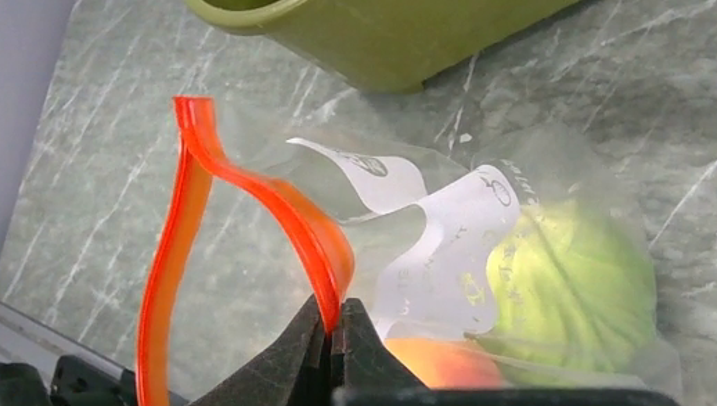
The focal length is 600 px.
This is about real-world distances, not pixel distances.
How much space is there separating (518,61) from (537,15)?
39 mm

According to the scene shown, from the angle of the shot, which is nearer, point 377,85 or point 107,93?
point 377,85

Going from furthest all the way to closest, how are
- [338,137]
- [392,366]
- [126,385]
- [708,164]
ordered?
1. [126,385]
2. [338,137]
3. [708,164]
4. [392,366]

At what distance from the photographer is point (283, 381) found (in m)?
0.092

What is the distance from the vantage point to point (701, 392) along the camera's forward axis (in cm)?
32.1

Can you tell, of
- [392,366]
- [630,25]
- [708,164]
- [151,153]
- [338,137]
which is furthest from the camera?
[151,153]

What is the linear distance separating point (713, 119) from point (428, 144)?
0.584 feet

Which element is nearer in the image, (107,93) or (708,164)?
(708,164)

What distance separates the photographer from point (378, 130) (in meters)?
0.458

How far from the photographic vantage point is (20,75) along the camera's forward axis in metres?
0.679

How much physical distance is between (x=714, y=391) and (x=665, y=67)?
190 millimetres

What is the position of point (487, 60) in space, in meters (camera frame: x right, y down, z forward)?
(0.090, -0.099, 0.426)

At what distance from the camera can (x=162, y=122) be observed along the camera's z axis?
1.904 ft

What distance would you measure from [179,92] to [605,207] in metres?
0.402

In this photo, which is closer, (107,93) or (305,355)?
(305,355)

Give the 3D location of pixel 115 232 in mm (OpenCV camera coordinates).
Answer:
(-237, 29, 583)

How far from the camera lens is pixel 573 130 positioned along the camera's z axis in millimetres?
385

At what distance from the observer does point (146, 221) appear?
56.5 centimetres

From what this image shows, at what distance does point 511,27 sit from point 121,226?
0.404 metres

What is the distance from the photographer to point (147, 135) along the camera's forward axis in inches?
23.20

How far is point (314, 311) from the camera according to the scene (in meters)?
0.135

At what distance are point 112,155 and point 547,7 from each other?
17.31 inches

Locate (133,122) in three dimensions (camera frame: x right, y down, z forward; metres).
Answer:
(-0.225, -0.080, 0.603)
